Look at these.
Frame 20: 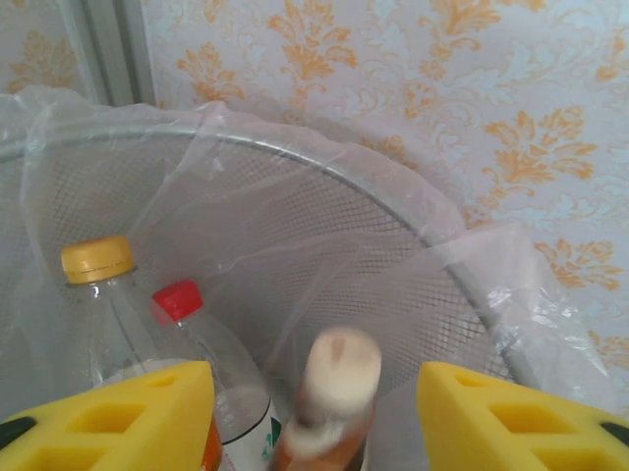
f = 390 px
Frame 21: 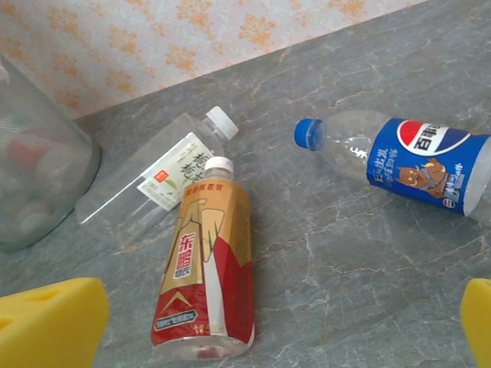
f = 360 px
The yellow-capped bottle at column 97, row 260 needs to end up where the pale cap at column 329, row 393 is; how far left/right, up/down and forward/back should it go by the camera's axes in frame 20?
right 0.111 m / down 0.042 m / back 0.058 m
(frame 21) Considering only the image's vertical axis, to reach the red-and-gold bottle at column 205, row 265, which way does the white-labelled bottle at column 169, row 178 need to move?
down
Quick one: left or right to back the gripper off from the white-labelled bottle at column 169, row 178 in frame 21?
right
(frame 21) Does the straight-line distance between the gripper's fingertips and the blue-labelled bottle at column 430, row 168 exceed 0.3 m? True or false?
false
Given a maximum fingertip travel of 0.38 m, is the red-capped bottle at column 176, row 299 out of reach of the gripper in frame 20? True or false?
false
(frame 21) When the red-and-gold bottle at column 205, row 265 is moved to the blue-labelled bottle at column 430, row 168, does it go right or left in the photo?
right
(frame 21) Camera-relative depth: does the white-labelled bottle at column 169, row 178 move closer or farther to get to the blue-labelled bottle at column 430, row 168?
closer
